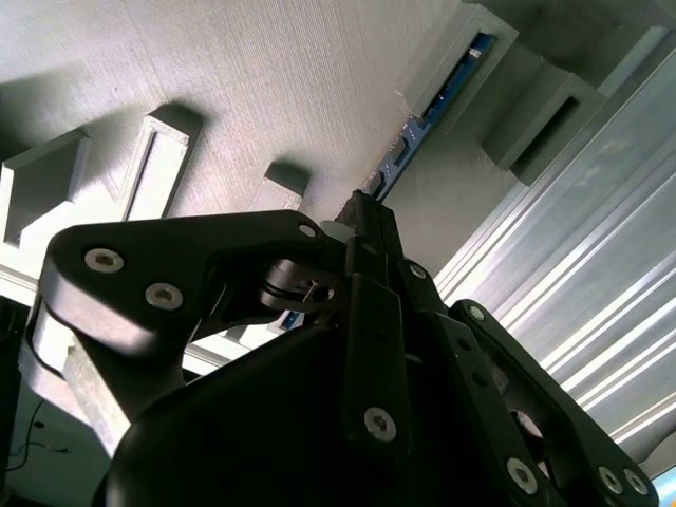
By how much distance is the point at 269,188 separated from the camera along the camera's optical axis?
0.163 metres

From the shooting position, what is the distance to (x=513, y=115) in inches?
5.73

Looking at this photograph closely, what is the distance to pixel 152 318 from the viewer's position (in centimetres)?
7.0

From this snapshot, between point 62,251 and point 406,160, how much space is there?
4.43 inches

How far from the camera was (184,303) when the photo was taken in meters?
0.075

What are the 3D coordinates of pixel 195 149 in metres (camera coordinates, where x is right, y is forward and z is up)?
(-0.056, 0.167, 0.040)

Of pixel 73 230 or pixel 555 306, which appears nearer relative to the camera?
pixel 73 230

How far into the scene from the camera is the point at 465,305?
0.408 ft

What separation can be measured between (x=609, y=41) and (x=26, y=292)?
28.7cm

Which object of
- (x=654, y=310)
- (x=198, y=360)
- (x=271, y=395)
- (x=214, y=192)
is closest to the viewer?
(x=271, y=395)

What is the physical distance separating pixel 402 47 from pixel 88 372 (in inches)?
5.31

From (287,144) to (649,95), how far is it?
137mm

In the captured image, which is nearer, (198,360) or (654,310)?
(654,310)

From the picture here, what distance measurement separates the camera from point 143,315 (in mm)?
69

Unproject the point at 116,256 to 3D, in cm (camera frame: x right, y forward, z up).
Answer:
(-4.1, 7.8, -0.1)

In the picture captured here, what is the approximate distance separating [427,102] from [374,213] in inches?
1.59

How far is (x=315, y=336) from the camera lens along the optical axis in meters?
0.087

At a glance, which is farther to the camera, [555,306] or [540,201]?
[555,306]

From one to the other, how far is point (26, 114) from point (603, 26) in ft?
0.707

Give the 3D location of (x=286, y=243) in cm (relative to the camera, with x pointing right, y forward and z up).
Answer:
(-1.3, 10.7, 0.2)

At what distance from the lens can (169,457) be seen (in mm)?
54

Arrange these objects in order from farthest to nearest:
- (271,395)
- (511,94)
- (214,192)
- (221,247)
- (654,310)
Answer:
(654,310), (214,192), (511,94), (221,247), (271,395)

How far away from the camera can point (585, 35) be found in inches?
5.57
